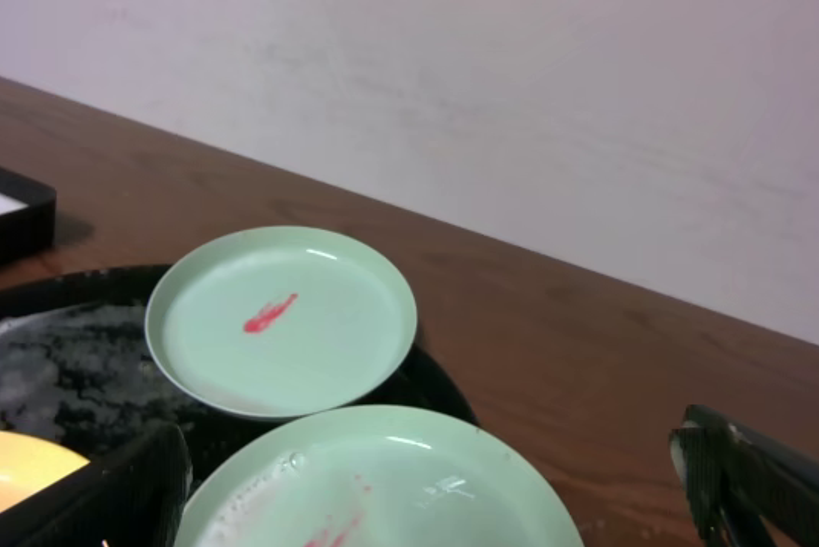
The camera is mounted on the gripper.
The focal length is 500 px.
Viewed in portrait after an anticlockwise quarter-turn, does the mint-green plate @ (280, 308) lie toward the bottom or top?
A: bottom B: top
A

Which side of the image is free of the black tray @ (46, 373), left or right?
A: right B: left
A

